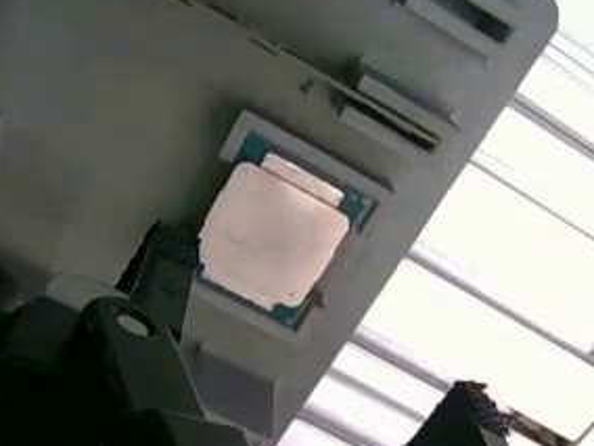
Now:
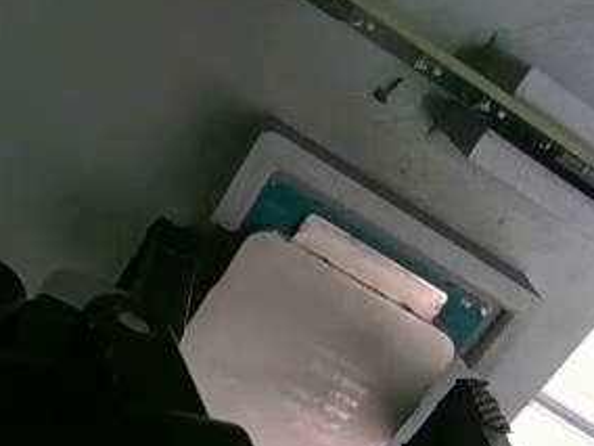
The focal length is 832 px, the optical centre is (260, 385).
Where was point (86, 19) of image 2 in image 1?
[152, 58]
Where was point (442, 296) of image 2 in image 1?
[340, 193]
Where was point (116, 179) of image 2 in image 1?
[168, 139]
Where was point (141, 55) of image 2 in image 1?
[180, 75]
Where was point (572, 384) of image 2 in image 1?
[428, 249]
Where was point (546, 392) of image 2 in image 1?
[414, 255]
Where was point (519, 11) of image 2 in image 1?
[371, 45]
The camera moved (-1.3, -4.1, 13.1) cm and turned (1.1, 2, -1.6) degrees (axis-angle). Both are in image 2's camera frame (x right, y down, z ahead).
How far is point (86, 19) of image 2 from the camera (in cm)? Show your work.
Match in image 1: (152, 58)
Lens distortion: small
Corrected for the turn = (152, 58) rotated by (-1.1, -2, 1.6) degrees = (132, 71)
Disparity in y = 71 - 19 = 52 px
Pixels from centre = 71 - 385 = -314 px
Depth = (focal length * move down - pixels from centre * move ahead) / disparity = (832 * (-4.1) - (-314) * 13.1) / 52 = (-3411.2 - (-4113.4)) / 52 = 702.2 / 52 = 13.5 cm
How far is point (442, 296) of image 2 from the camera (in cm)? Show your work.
Match in image 1: (340, 193)
Lens distortion: small
Corrected for the turn = (340, 193) rotated by (-1.1, -2, 1.6) degrees = (316, 212)
Disparity in x = 316 - 442 = -126 px
Pixels from centre = 316 - 260 = 56 px
Depth = (focal length * move right - pixels from centre * move ahead) / disparity = (832 * (-1.3) - 56 * 13.1) / (-126) = (-1081.6 - 733.6) / (-126) = -1815.2 / (-126) = 14.4 cm
